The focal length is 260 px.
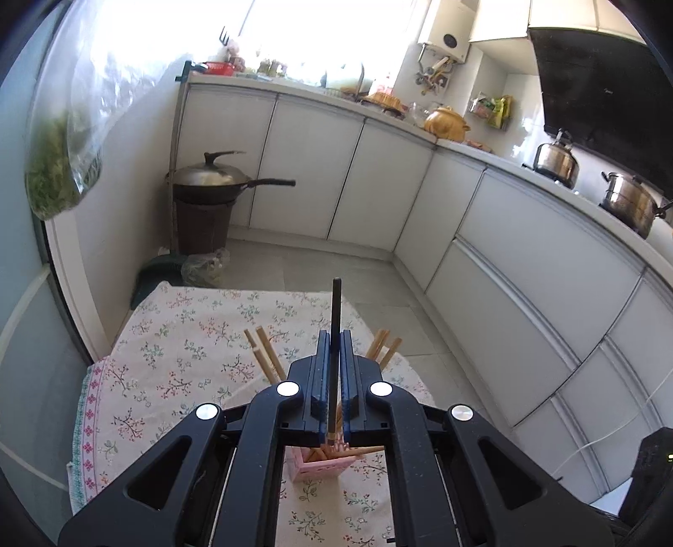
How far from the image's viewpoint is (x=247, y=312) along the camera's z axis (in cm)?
50.2

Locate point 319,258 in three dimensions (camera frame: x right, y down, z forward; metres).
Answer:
(-0.089, -0.088, 1.354)

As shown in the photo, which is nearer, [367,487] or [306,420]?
[306,420]

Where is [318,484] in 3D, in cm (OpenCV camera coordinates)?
(-2.5, 29.0, 27.1)

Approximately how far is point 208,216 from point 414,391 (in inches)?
33.73

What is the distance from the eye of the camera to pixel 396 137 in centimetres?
109.4

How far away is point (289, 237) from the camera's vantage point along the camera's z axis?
51.27 inches

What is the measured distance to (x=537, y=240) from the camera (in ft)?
2.09

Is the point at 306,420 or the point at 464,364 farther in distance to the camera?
the point at 464,364

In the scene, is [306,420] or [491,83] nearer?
[306,420]

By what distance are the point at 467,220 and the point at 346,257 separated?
701mm

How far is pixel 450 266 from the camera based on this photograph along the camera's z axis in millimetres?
1032

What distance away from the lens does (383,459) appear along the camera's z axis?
0.33 m

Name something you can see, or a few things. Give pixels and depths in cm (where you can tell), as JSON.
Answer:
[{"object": "black chopstick", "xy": [335, 319]}, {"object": "floral cloth", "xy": [181, 344], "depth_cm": 39.0}]

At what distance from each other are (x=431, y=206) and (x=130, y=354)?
1.27m

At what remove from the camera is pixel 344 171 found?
45.22 inches

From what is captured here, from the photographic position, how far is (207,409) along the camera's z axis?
6.3 centimetres

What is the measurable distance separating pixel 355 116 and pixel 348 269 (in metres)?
0.76
